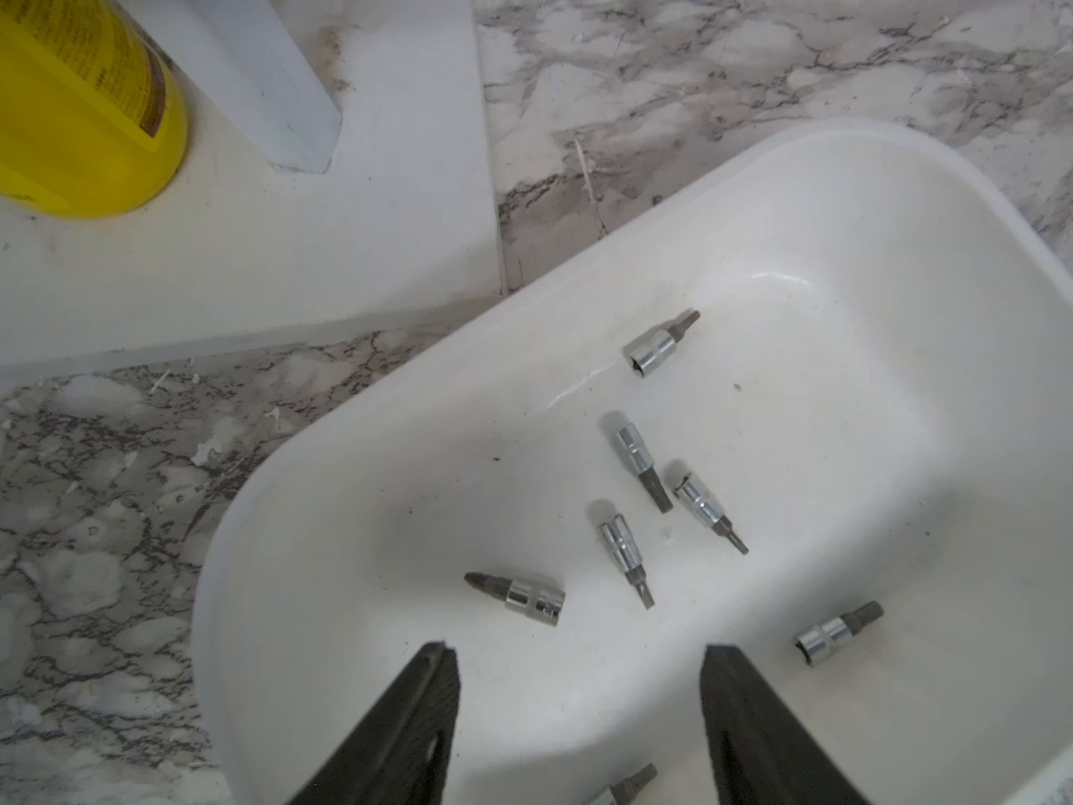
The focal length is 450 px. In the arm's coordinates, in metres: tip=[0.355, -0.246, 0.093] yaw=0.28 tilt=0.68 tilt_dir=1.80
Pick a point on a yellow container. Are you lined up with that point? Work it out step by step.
Yellow container: at (54, 98)
Where the gripper would land, going straight down: (569, 598)
Error right in the picture ≈ -0.155 m
Error up in the picture ≈ 0.142 m
Picture right, in the arm's axes = (cos(yaw), sin(yaw)) = (cos(0.28), sin(0.28)) = (0.961, 0.276)
Picture up, in the arm's axes = (-sin(yaw), cos(yaw)) = (-0.276, 0.961)
Move = error right × picture right + error up × picture up = -0.155 × (0.961, 0.276) + 0.142 × (-0.276, 0.961) = (-0.188, 0.094) m
Goal = tip + move = (0.355, -0.246) + (-0.188, 0.094) = (0.167, -0.152) m
Distance to move = √((-0.188)² + 0.094²) = 0.210 m
Lined up (within 0.02 m)? 0.210 ≥ 0.02, so no
